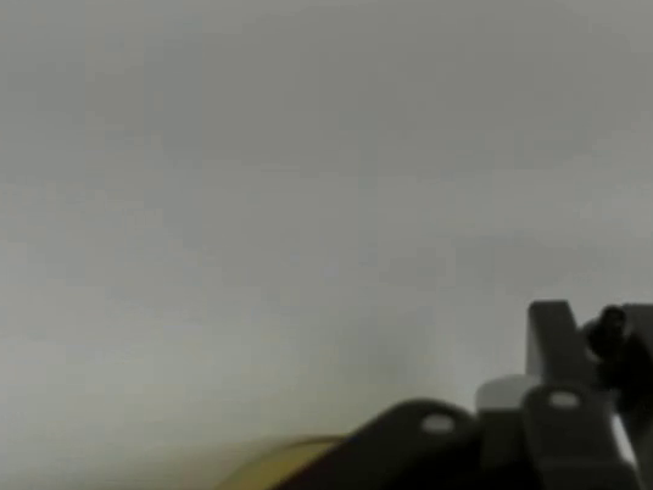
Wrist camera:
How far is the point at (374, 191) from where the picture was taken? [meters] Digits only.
0.220
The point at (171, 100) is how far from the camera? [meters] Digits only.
0.213
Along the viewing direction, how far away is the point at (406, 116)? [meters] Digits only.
0.211
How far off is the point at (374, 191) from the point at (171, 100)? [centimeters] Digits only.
5.2
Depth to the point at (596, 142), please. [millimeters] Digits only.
210
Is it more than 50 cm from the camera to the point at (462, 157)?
no
